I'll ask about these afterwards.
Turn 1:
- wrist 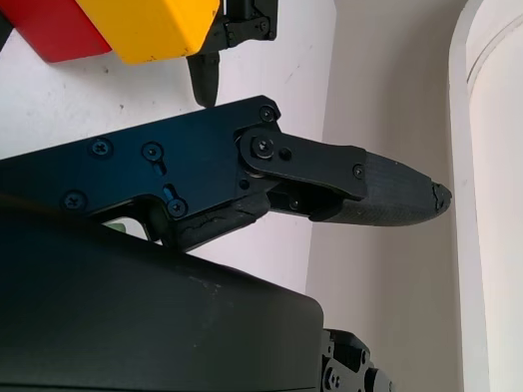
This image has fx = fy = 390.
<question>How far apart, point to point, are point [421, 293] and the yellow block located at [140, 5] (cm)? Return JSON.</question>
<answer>{"result_cm": 63.2}</answer>
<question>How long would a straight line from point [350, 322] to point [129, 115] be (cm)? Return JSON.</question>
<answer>{"result_cm": 52.7}</answer>
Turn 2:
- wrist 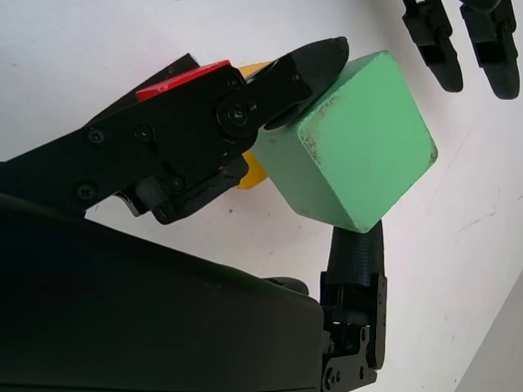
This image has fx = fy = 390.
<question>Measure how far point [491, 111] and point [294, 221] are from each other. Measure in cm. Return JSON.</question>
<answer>{"result_cm": 36.5}</answer>
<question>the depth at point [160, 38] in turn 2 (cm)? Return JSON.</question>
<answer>{"result_cm": 26.7}</answer>
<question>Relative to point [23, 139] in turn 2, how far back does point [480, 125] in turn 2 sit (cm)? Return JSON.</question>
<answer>{"result_cm": 27.9}</answer>
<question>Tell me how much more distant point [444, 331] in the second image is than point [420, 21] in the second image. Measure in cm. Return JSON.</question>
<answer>{"result_cm": 17.7}</answer>
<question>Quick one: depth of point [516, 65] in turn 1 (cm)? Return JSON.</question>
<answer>{"result_cm": 85.7}</answer>
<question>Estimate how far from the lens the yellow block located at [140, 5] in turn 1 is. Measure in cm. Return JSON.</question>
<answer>{"result_cm": 18.3}</answer>
